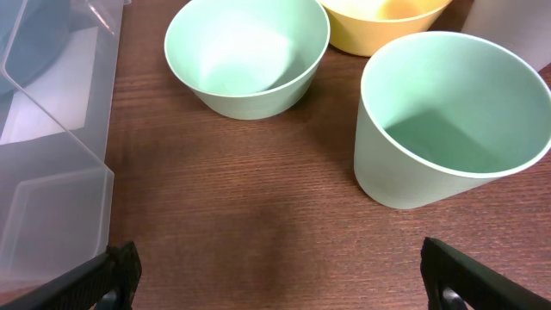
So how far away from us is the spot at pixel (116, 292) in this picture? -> about 0.083 metres
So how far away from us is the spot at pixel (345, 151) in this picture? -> about 0.203 metres
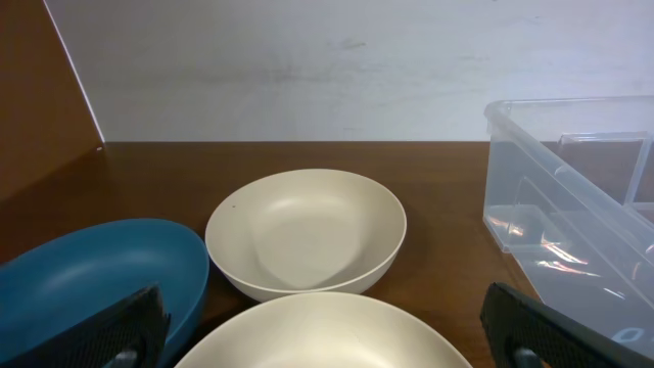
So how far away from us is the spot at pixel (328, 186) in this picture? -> about 0.425 metres
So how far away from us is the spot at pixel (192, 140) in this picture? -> about 0.666 metres
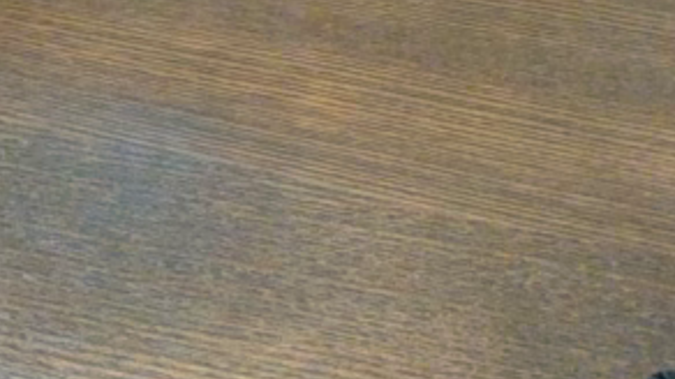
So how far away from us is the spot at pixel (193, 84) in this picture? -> about 0.259 metres
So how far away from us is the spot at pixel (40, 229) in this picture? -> about 0.236 metres
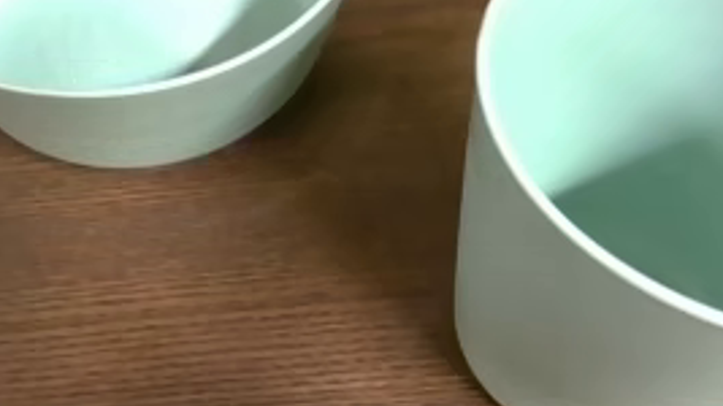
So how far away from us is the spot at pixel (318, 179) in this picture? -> about 0.219 metres
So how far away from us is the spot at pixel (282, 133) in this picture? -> about 0.225 metres
